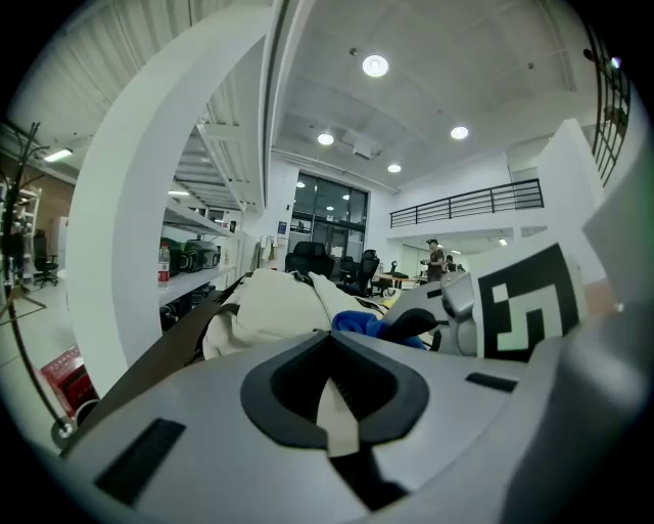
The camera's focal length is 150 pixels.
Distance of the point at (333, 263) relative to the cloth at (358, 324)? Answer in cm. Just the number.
141.9
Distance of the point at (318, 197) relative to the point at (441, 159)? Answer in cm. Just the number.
537.0
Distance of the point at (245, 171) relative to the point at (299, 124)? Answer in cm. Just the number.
349.7
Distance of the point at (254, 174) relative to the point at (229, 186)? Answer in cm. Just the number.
156.7
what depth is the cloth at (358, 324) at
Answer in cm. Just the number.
16.2
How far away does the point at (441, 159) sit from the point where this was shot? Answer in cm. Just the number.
469.4
